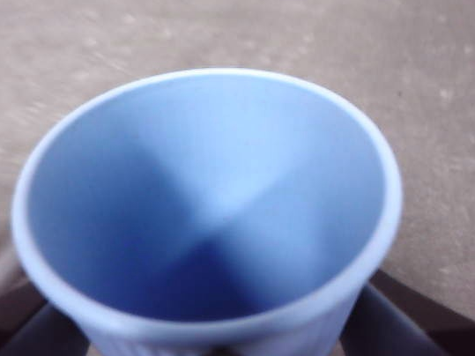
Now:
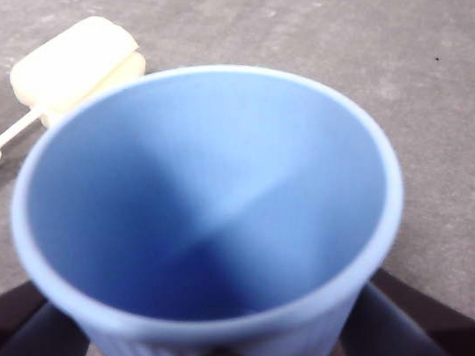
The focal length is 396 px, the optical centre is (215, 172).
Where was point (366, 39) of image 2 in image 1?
[344, 80]
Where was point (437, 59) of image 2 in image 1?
[399, 94]
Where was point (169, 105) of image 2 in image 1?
moved
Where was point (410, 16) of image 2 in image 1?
[377, 57]
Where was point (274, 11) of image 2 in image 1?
[268, 59]
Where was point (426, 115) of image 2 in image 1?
[393, 142]
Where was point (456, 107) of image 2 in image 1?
[415, 133]
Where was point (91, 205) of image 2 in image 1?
moved
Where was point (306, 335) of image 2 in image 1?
on the gripper
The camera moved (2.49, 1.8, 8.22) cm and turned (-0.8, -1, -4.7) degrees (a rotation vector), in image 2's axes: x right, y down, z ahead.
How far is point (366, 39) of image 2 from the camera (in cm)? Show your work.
Same point in image 1: (344, 80)
Lens distortion: small
Corrected for the turn = (344, 80) rotated by (0.8, 1, 4.7) degrees = (360, 85)
Parallax in y = 85 - 39 = 46 px
Pixels from centre = 85 - 172 = -87 px
Depth = (focal length * move down - pixels from centre * move ahead) / parallax = (396 * 1.8 - (-87) * 8.22) / 46 = (712.8 - (-715.14)) / 46 = 1427.94 / 46 = 31.0 cm
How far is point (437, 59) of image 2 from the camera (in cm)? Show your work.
Same point in image 1: (399, 94)
Lens distortion: small
Corrected for the turn = (399, 94) rotated by (0.8, 1, 4.7) degrees = (414, 103)
Parallax in y = 103 - 59 = 44 px
Pixels from centre = 103 - 172 = -69 px
Depth = (focal length * move down - pixels from centre * move ahead) / parallax = (396 * 1.8 - (-69) * 8.22) / 44 = (712.8 - (-567.18)) / 44 = 1279.98 / 44 = 29.1 cm
